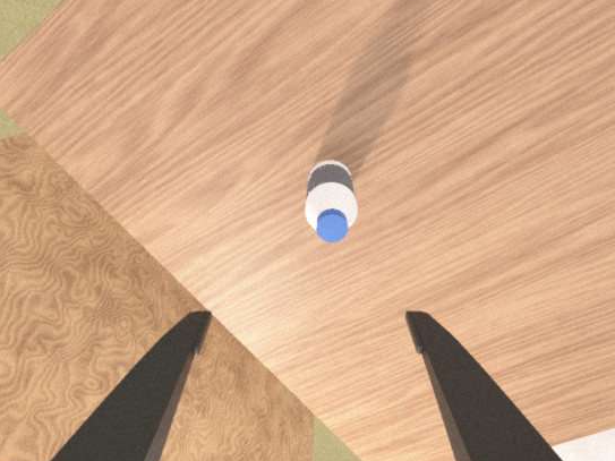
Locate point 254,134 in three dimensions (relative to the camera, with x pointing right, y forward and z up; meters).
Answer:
(-0.063, 0.405, 0.115)

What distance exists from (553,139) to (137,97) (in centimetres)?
48.3

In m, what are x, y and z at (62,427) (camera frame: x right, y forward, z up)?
(-0.356, 0.526, -0.285)

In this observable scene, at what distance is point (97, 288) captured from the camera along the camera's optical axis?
675 mm

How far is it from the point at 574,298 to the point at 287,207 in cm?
44.6

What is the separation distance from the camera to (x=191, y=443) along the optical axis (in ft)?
2.282

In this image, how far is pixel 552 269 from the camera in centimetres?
48.3

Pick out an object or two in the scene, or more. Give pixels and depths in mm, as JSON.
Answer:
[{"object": "bottle", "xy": [331, 201], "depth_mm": 335}]

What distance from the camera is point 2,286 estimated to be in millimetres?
541

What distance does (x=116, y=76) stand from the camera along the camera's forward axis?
0.379 metres

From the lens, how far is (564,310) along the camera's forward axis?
52.0 centimetres

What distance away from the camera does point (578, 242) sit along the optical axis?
460 mm

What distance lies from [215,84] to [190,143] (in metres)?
0.077

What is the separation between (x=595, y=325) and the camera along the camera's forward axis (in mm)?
532
